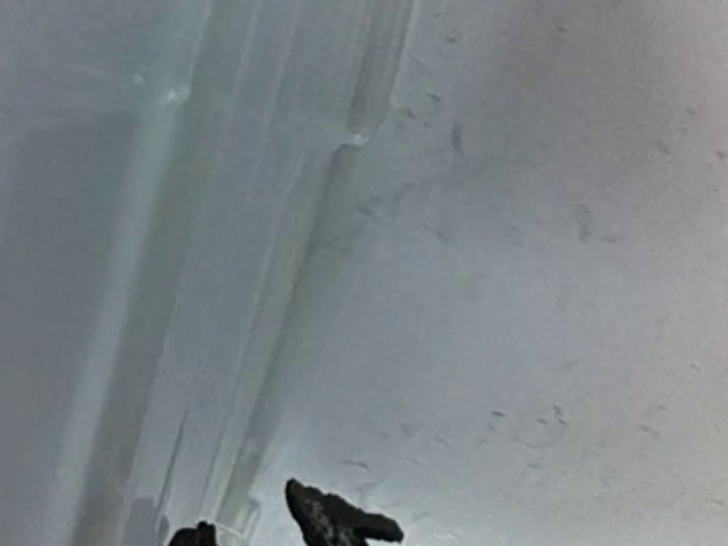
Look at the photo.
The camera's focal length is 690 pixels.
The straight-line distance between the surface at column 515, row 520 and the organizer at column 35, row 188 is 12 centimeters.
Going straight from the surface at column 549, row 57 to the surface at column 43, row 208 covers 10 centimeters.
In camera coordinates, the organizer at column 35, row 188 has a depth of 13 centimeters.
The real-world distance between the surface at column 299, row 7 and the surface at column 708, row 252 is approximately 9 centimeters.
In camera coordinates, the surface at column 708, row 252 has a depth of 12 centimeters.
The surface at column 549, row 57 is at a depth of 12 centimeters.
